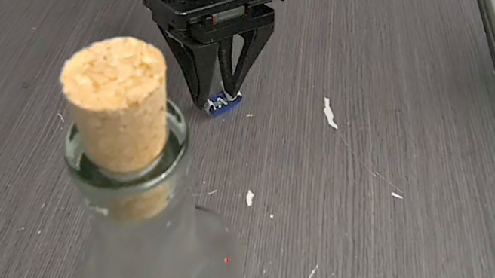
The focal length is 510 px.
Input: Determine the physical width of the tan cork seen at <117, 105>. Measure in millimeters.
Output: 20
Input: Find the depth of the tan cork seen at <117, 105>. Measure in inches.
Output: 4.0
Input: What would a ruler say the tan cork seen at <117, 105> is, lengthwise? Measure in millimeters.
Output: 28
